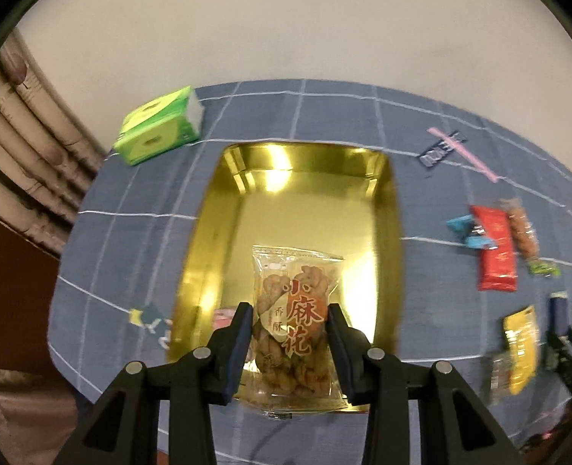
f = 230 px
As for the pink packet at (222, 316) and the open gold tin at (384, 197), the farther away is the open gold tin.
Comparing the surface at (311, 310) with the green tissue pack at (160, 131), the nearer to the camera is the surface at (311, 310).
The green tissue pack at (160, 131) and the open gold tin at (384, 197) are 309 millimetres apart.
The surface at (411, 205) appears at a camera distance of 237 millimetres.
